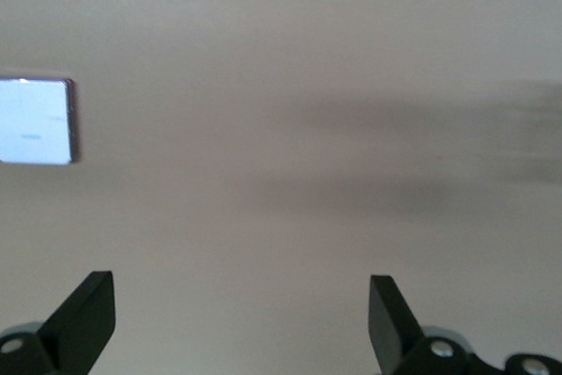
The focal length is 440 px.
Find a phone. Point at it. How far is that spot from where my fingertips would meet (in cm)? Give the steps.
Where the fingertips would meet: pixel (246, 285), depth ≈ 16.4 cm
Phone: pixel (34, 119), depth ≈ 43.4 cm
Ahead = object depth - fingertip depth = 43.4 - 16.4 = 27.0 cm
Right of the fingertips ≈ -23.1 cm
Down from the fingertips ≈ -6.7 cm
Total distance = √(ahead² + right² + down²) = √(27.0² + (-23.1)² + (-6.7)²) = 36.2 cm
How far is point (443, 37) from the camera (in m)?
0.411
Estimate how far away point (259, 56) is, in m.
0.420
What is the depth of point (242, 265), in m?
0.471
